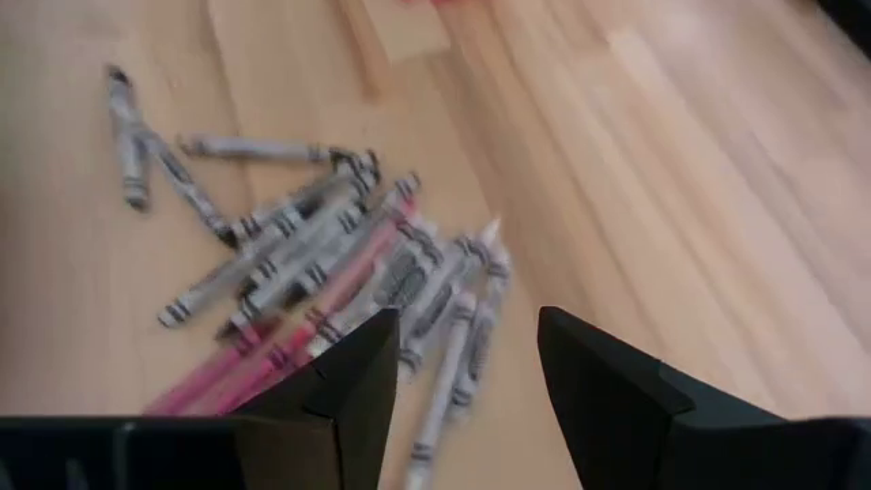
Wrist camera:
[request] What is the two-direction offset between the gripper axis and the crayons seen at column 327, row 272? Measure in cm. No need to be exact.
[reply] 6 cm to the left, 3 cm down.
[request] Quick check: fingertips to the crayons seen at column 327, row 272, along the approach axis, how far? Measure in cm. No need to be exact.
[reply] Around 9 cm.
